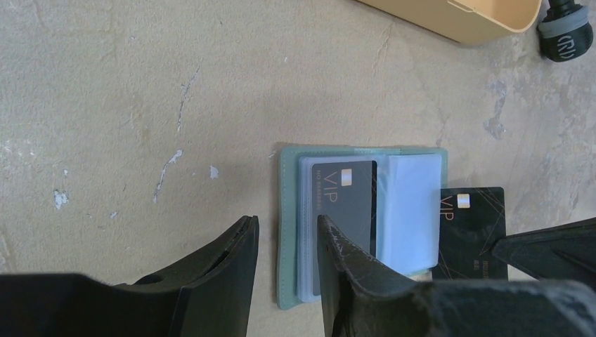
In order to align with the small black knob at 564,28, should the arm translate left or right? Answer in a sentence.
For the small black knob at 564,28, it's right.
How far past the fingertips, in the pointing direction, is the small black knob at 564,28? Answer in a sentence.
That'd be 21.7 centimetres.
